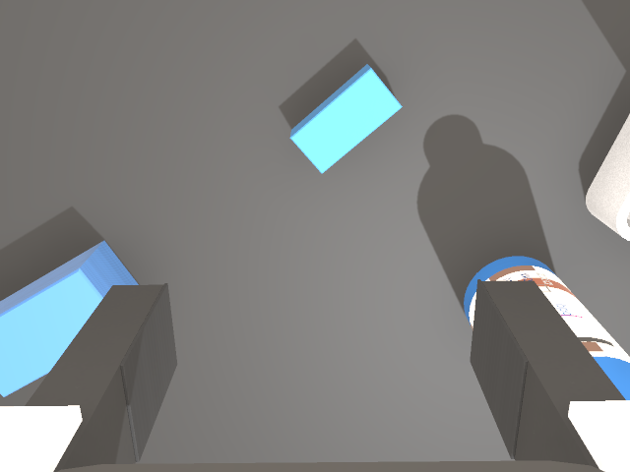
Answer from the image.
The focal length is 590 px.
### What's the camera depth reading for the spot at pixel (23, 370), in centimeters?
35.8 centimeters, roughly.

### What's the z-distance of the block at (345, 119) from the camera, in centimeters?
Estimated at 32.4 centimeters.

### How far is the spot at pixel (500, 74) from me, looking through this camera, in centimeters?
Its depth is about 33.9 centimeters.

### Tell me if the spot at pixel (221, 29) is beyond 70 centimeters from the camera. (yes/no)
no

